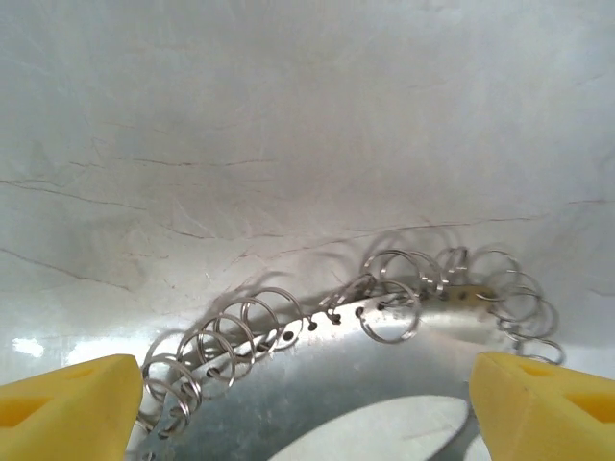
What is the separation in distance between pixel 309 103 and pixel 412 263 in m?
0.075

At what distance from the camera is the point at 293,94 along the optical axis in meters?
0.126

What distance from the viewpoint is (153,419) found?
13.2 cm

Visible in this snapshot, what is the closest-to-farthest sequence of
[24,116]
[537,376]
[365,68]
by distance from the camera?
[537,376], [24,116], [365,68]

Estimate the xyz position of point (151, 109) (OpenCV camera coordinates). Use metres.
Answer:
(-0.046, -0.037, 0.114)

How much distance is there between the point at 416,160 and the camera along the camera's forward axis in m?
0.145

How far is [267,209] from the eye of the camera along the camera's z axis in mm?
131

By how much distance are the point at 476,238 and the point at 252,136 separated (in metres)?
0.104

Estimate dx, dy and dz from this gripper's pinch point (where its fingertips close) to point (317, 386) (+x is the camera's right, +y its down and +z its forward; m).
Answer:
(0.005, 0.027, 0.058)

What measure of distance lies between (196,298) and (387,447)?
11.3 centimetres

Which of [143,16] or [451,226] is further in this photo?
[451,226]

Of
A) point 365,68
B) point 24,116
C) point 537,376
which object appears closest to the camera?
point 537,376

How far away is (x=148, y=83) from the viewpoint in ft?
0.368

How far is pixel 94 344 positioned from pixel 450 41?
164mm

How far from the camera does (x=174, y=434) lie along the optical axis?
136 mm

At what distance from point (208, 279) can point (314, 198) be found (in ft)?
0.154

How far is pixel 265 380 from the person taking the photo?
0.143m

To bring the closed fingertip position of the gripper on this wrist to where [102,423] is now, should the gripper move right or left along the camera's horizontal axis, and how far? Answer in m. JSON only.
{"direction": "left", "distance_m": 0.043}

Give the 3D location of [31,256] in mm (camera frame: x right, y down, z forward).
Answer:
(-81, 8, 112)

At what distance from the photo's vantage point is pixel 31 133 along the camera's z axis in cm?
10.6

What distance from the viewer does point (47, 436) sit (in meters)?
0.062

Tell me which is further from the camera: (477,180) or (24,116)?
(477,180)

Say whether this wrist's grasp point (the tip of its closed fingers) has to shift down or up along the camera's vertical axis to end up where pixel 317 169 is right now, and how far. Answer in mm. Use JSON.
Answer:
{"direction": "up", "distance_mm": 57}

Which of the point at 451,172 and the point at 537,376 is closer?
the point at 537,376

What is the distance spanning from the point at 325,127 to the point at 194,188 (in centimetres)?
4.9

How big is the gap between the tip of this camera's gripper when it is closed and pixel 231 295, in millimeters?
49

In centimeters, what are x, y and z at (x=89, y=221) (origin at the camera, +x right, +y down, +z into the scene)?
(-6.5, -0.3, 11.4)
